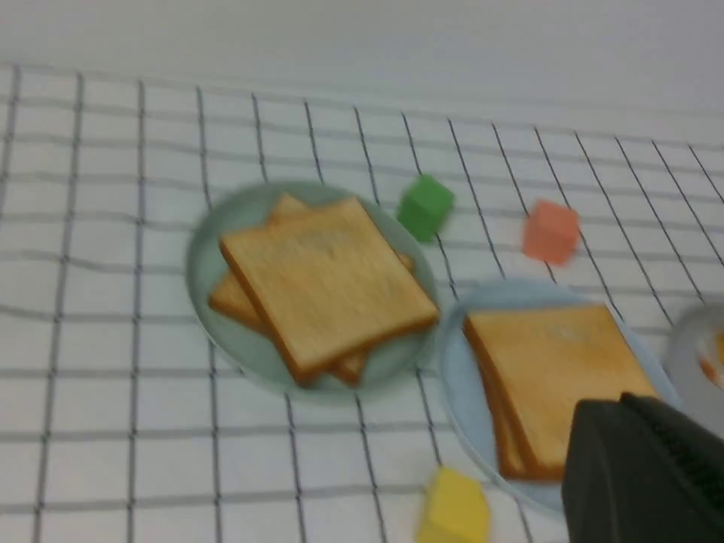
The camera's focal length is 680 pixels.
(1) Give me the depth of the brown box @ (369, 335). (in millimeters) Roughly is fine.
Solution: Not in frame.
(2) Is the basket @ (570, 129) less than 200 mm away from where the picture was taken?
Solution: Can't see any basket.
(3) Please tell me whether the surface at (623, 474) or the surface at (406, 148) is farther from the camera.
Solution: The surface at (406, 148).
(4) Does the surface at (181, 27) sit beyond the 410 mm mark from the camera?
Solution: Yes.
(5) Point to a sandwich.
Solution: (557, 370)
